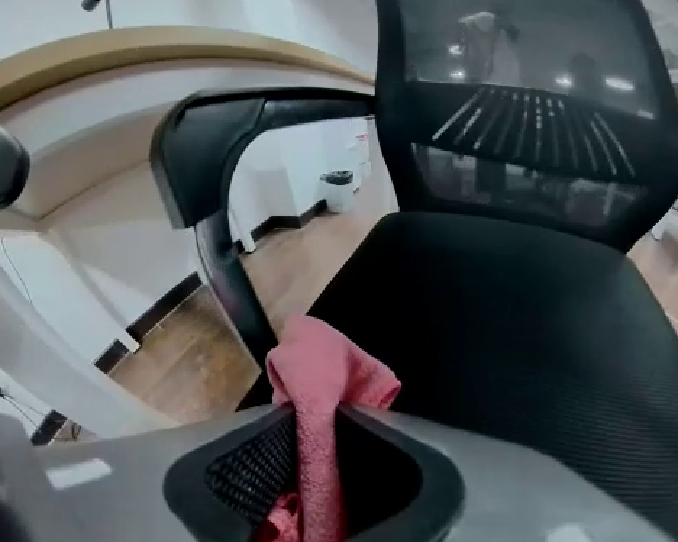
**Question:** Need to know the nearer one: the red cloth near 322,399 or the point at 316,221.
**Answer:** red cloth near 322,399

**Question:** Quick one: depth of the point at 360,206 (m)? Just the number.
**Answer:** 1.80

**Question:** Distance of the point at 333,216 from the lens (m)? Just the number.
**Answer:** 1.69

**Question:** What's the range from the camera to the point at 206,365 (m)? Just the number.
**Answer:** 0.69

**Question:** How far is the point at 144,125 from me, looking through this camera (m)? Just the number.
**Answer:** 0.67

